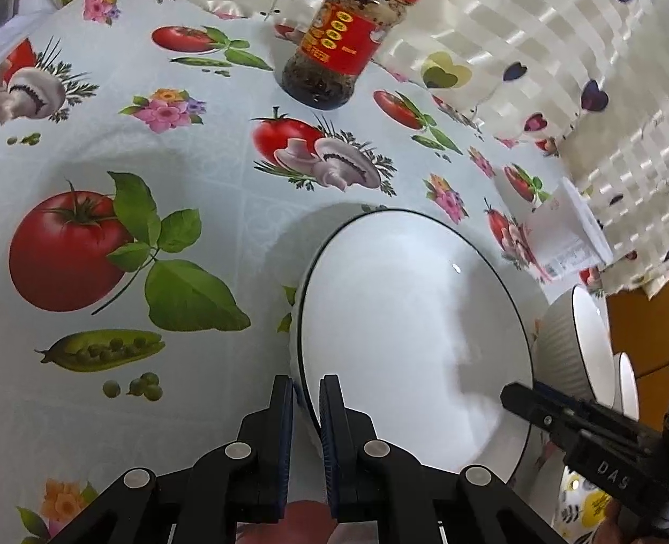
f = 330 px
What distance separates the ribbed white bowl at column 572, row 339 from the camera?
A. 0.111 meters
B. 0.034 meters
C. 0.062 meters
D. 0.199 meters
D

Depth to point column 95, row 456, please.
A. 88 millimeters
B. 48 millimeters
A

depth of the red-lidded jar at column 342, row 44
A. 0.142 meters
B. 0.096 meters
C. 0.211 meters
C

